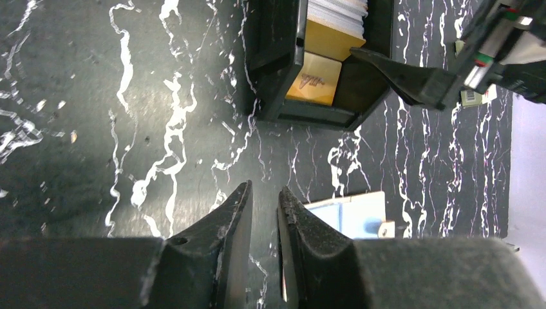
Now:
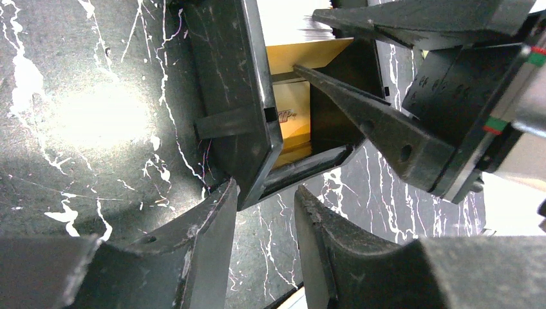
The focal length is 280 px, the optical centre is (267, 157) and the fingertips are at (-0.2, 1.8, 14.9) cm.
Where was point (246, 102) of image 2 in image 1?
[286, 34]
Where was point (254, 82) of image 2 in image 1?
[295, 17]
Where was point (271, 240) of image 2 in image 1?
[296, 157]
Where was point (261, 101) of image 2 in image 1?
[296, 32]
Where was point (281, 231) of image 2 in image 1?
[305, 153]
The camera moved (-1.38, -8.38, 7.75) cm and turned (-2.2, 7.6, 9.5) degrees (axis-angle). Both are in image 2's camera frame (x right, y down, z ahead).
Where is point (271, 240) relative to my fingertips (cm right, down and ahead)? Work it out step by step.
Same point in image 1: (296, 157)
Lens distortion: small
Corrected for the turn = (296, 157) rotated by (2.2, -7.6, -9.5) degrees = (258, 145)
Disparity in y = 145 - 240 = -95 px
Pixels from centre = 145 - 157 = -12 px
Depth = (focal length × move down - pixels from centre × move ahead) / disparity = (280 × (-8.38) - (-12) × 7.75) / (-95) = (-2346.4 - (-93)) / (-95) = -2253.4 / (-95) = 23.7 cm
Right of the camera = (x - centre x) × depth / focal length = (271 - 267) × 23.7 / 280 = 0.3 cm
Down from the camera = (y - centre y) × depth / focal length = (240 - 157) × 23.7 / 280 = 7.0 cm
From the fingertips = (right, down, depth) - fingertips = (0.3, 7.0, 23.7) - (-0.2, 1.8, 14.9) = (0.5, 5.2, 8.8) cm
Between the fingers? no
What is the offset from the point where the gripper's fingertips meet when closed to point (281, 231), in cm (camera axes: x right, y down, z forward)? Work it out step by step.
Same point in image 1: (305, 153)
Lens distortion: small
Corrected for the turn = (305, 153) rotated by (2.2, -7.6, -9.5) degrees = (266, 139)
Disparity in y = 139 - 231 = -92 px
Pixels from centre = 139 - 157 = -18 px
Depth = (focal length × move down - pixels from centre × move ahead) / disparity = (280 × (-8.38) - (-18) × 7.75) / (-92) = (-2346.4 - (-139.5)) / (-92) = -2206.9 / (-92) = 24.0 cm
Right of the camera = (x - centre x) × depth / focal length = (281 - 267) × 24.0 / 280 = 1.2 cm
Down from the camera = (y - centre y) × depth / focal length = (231 - 157) × 24.0 / 280 = 6.3 cm
From the fingertips = (right, down, depth) - fingertips = (1.2, 6.3, 24.0) - (-0.2, 1.8, 14.9) = (1.4, 4.5, 9.1) cm
Between the fingers? no
